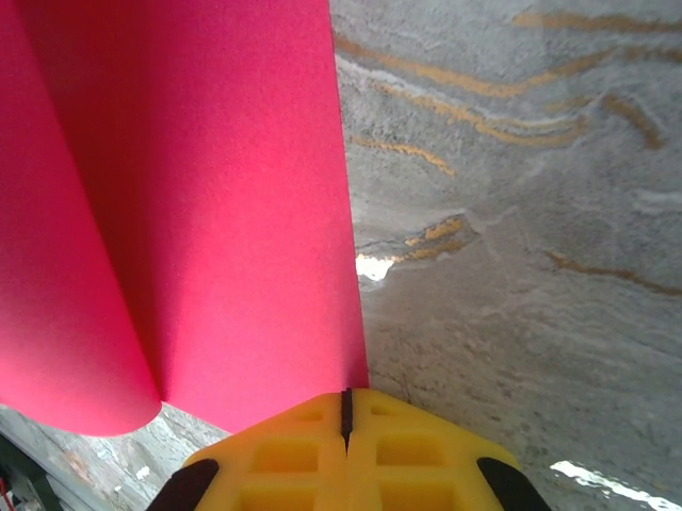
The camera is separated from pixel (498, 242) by 63 millimeters.
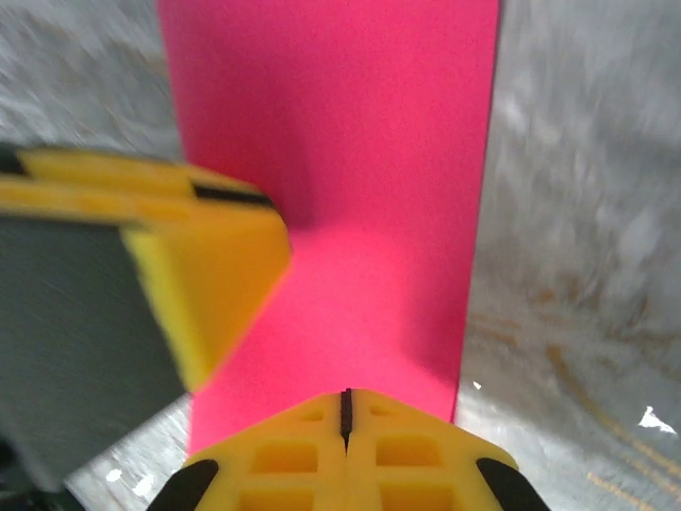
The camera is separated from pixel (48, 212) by 68 millimeters.
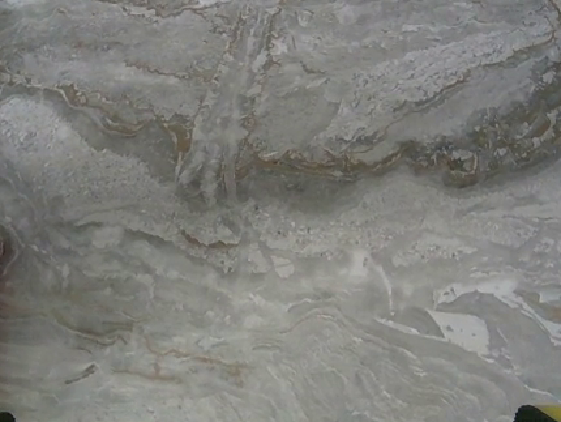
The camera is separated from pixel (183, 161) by 352 millimeters.
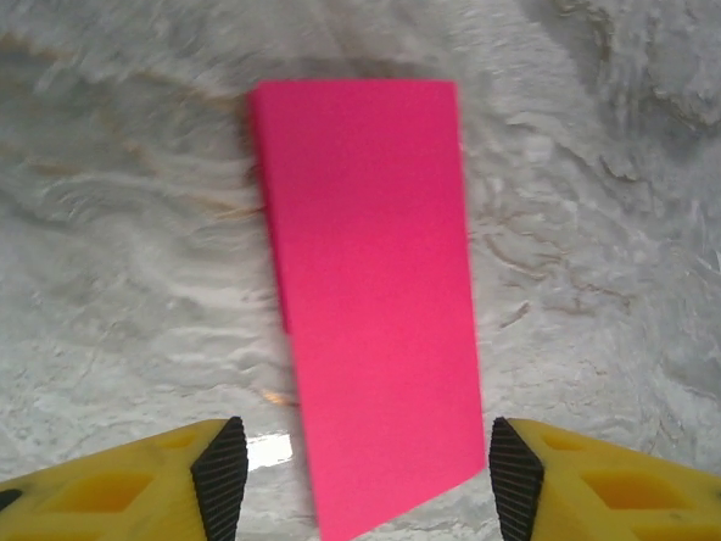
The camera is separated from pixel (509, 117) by 247 millimeters.
